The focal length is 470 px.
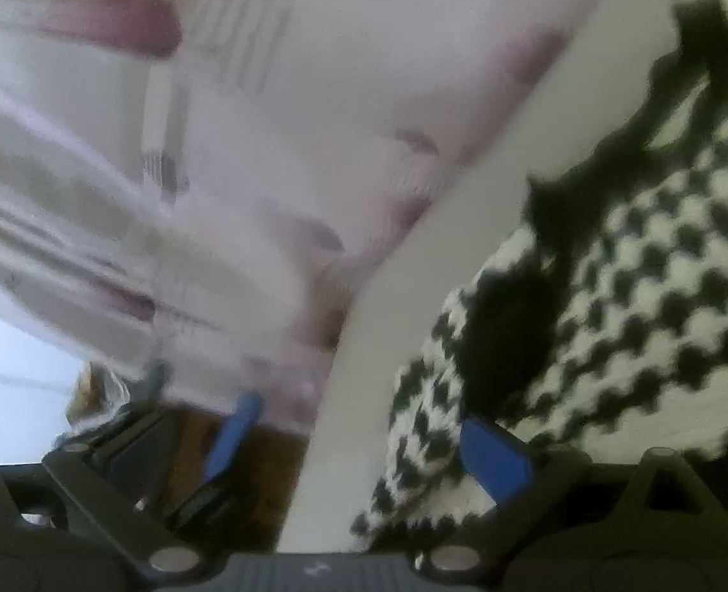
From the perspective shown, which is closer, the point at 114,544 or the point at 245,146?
the point at 114,544

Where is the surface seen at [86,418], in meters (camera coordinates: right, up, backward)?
(-0.711, -0.319, -1.054)

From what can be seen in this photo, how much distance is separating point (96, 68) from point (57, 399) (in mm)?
1280

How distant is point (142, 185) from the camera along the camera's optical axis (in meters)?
0.592

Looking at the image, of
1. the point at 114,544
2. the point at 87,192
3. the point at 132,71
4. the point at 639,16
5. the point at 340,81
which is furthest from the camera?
the point at 87,192

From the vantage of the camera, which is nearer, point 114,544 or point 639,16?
point 114,544

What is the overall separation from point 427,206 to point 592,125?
28.1 centimetres

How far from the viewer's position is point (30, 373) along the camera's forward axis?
128.4cm

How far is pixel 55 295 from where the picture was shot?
98.3 centimetres

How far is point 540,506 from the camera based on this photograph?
0.070m

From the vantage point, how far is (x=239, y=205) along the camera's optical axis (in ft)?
1.982

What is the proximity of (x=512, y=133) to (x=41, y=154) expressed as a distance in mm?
610

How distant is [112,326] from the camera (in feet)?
3.345

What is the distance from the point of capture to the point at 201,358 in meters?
1.060

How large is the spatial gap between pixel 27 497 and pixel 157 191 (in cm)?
60.4

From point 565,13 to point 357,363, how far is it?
17.72 inches

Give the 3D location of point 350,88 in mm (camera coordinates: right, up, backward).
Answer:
(-9, 182, -392)

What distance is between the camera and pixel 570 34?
0.316 meters

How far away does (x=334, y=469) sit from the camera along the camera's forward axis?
1.676 ft

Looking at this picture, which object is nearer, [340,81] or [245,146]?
[340,81]

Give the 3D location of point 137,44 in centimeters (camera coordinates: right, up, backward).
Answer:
(-18.4, 21.3, -32.7)

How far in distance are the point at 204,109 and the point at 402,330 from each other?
0.318 meters

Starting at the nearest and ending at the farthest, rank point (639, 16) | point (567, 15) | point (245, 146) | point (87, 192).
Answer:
point (639, 16) → point (567, 15) → point (245, 146) → point (87, 192)
